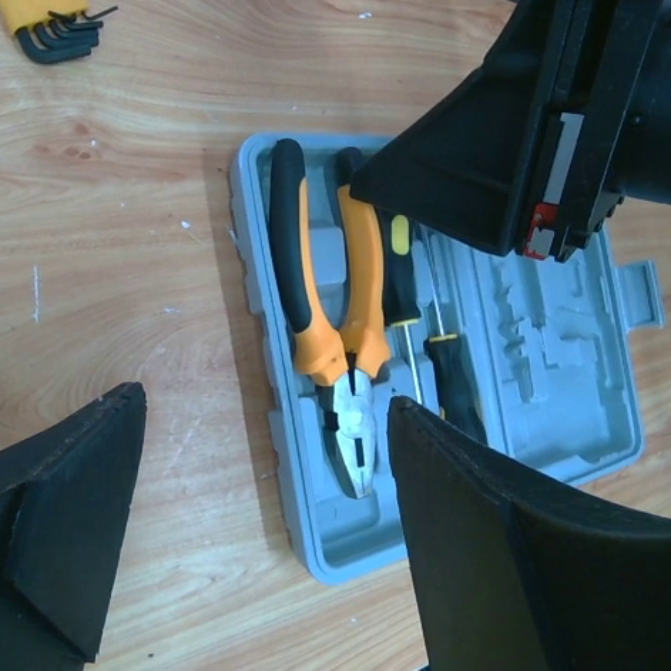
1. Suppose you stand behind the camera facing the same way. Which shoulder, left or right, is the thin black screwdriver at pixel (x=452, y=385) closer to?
right
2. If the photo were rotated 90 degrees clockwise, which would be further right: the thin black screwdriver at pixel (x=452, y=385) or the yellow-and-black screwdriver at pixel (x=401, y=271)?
the yellow-and-black screwdriver
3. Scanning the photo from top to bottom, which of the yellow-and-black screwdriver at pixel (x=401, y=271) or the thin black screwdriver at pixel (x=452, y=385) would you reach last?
the thin black screwdriver
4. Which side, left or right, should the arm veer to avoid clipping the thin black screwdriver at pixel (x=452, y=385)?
left
